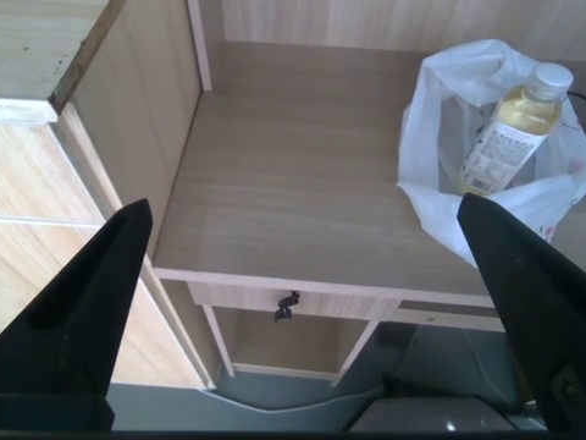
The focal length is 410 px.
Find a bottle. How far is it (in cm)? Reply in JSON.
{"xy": [528, 114], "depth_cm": 44.3}
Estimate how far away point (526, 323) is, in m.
0.096
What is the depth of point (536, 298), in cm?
9.3
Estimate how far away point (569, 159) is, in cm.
50.5
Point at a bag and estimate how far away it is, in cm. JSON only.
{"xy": [468, 75], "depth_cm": 58.7}
